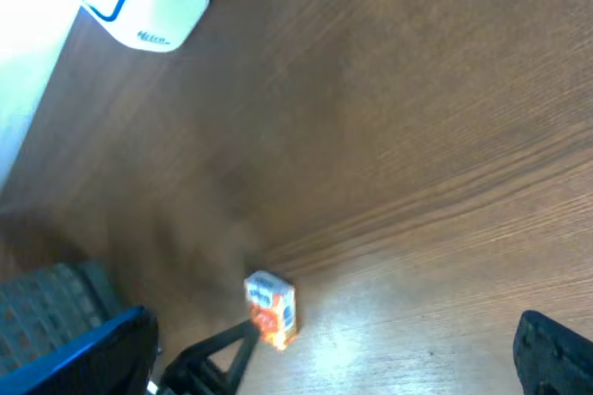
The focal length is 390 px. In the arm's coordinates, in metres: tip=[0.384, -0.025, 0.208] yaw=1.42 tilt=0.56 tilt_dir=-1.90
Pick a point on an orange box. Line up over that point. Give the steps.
Orange box: at (270, 293)
Spot straight below the gripper: (500, 151)
Error right in the picture ≈ -0.202 m
Error up in the picture ≈ -0.178 m
Picture right, in the arm's axes = (cos(yaw), sin(yaw)) = (cos(1.42), sin(1.42)) = (0.150, 0.989)
Picture up, in the arm's axes = (-sin(yaw), cos(yaw)) = (-0.989, 0.150)
Move = error right · picture right + error up · picture up = -0.202 · (0.150, 0.989) + (-0.178) · (-0.989, 0.150) = (0.146, -0.226) m
New position = tip + move = (0.384, -0.025) + (0.146, -0.226) = (0.530, -0.251) m
Length of the move = √(0.146² + (-0.226)²) = 0.269 m
Already lined up (within 0.02 m)? 0.269 ≥ 0.02, so no
